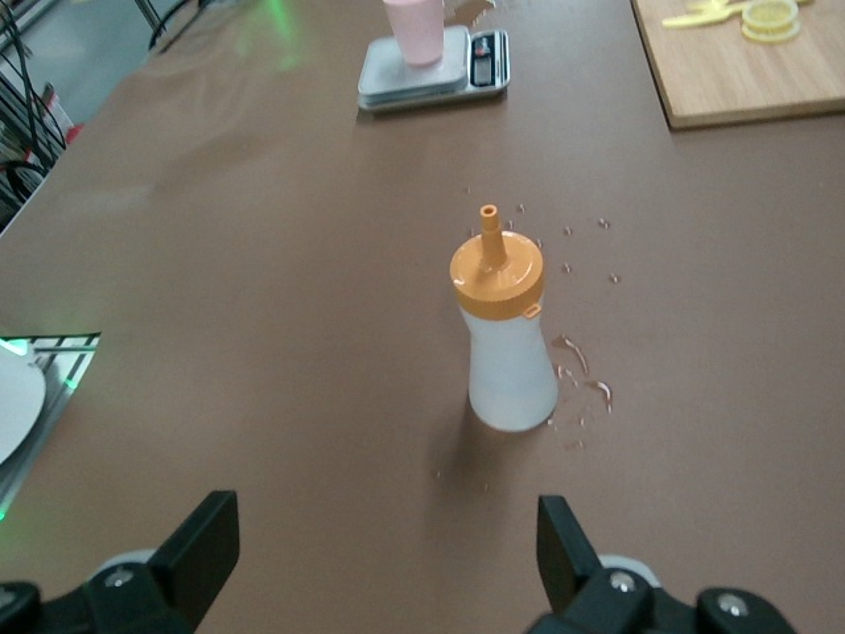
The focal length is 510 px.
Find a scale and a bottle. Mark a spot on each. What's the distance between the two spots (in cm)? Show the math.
Scale: pixel (473, 66), depth ~ 67.9 cm
Bottle: pixel (497, 267), depth ~ 28.5 cm
Difference across the image ~ 30.9 cm
Depth difference = 67.9 - 28.5 = 39.4 cm
Distance = sqrt(difference across the image**2 + depth difference**2) = sqrt(30.9**2 + 39.4**2) = 50.1 cm
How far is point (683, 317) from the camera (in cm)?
42.5
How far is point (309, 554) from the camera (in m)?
0.373
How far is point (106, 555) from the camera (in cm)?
40.4
